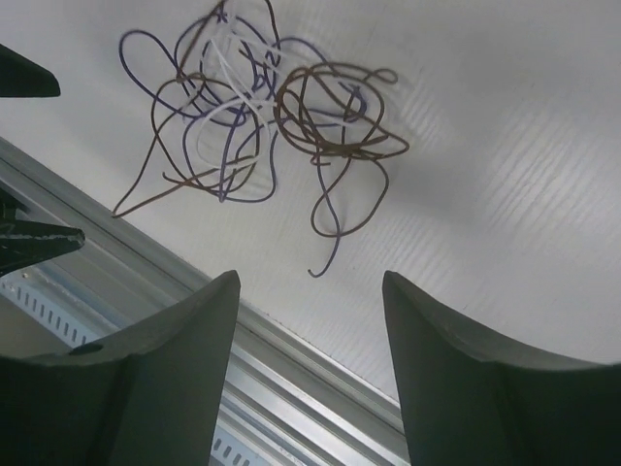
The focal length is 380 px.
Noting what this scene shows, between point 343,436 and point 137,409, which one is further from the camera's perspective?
point 343,436

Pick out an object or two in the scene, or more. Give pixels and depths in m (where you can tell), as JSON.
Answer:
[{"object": "cables", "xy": [262, 136]}, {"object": "rail", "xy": [97, 223], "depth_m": 0.319}]

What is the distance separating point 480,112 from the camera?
203 mm

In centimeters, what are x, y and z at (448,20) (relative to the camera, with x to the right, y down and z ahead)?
(6.8, -10.8, 19.7)

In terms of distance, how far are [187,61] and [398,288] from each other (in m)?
0.214

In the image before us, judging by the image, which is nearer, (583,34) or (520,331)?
(583,34)

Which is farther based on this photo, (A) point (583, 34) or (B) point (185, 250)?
(B) point (185, 250)

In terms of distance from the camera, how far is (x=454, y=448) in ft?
0.252

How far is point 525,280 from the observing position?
0.219m

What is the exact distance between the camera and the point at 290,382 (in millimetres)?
296

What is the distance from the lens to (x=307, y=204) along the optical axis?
251mm

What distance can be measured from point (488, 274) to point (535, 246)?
0.029 metres

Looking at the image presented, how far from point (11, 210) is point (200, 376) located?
1.162ft

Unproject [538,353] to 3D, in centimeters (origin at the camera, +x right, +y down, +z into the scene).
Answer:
(4.2, 2.3, 7.2)

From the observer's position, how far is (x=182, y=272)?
0.303 meters

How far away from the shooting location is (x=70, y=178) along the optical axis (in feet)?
1.029

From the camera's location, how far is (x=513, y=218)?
212mm

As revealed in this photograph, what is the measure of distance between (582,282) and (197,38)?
0.894 feet
